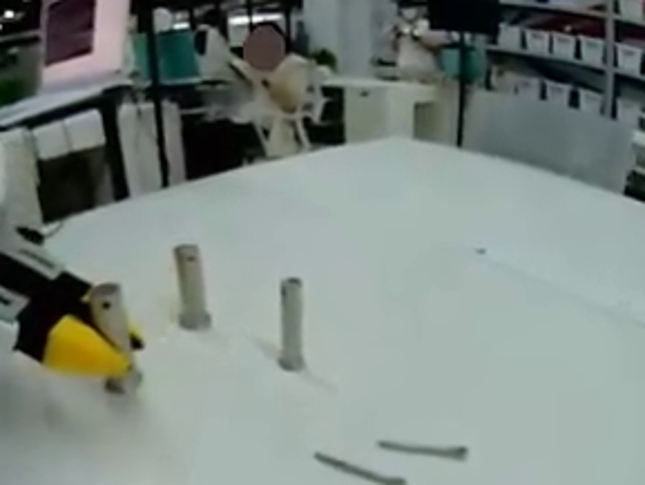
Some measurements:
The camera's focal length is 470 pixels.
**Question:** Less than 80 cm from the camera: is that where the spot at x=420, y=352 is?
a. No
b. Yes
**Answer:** b

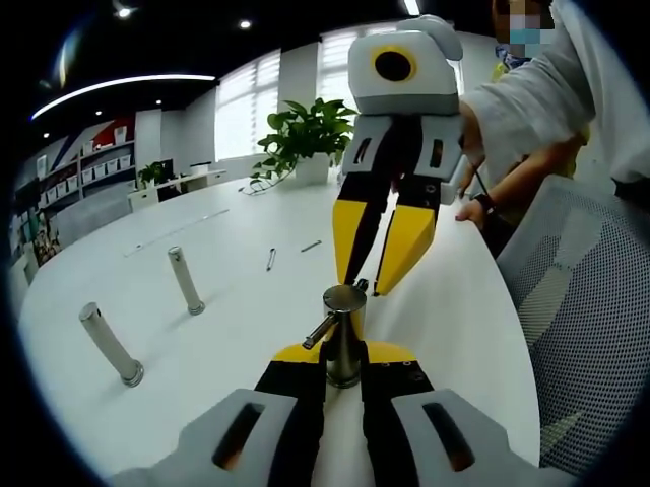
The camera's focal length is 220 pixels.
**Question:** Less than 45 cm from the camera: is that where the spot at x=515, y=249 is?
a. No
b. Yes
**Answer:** b

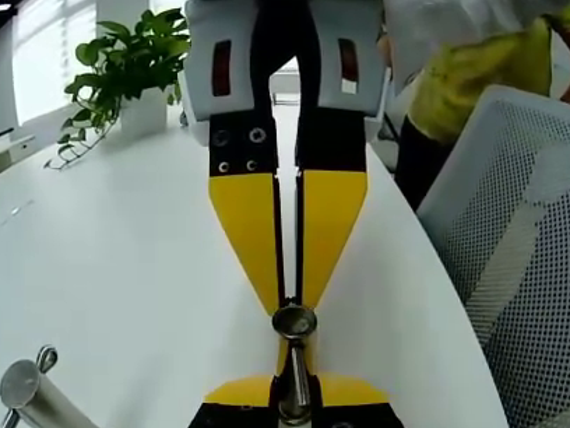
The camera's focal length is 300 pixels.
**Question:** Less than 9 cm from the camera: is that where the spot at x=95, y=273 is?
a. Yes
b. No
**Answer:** b

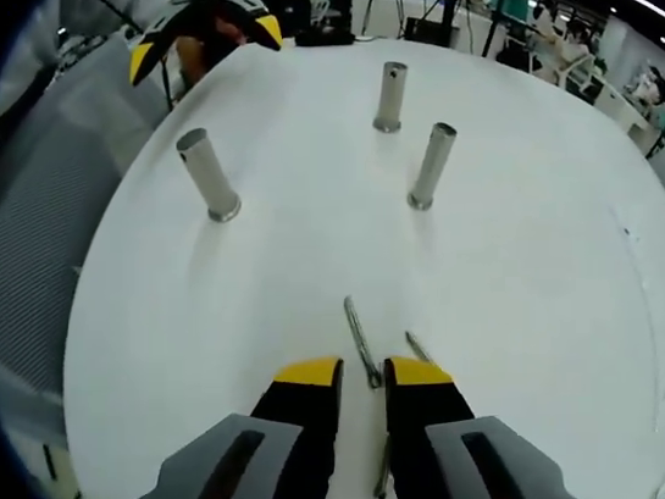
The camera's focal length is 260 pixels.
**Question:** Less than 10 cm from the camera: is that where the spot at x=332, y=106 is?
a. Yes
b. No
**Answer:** b

